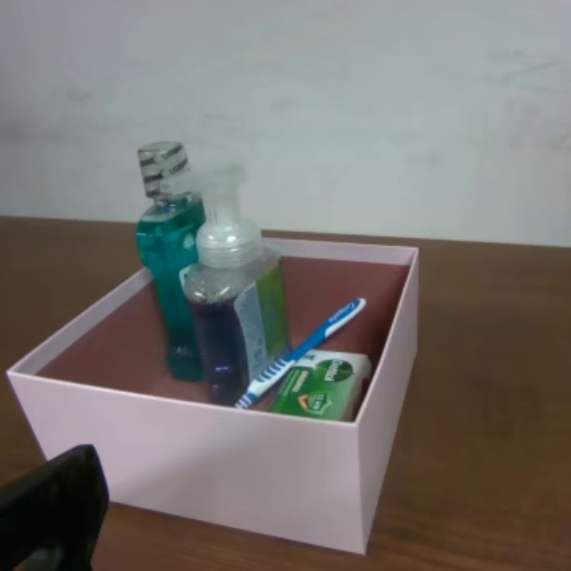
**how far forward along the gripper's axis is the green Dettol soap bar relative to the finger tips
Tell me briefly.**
Close to 23.3 centimetres.

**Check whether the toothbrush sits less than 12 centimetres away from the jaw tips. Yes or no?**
no

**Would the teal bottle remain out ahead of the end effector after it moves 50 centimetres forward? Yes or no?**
no

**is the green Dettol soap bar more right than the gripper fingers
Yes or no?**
no

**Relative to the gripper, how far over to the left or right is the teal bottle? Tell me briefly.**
12.5 centimetres left, more or less.

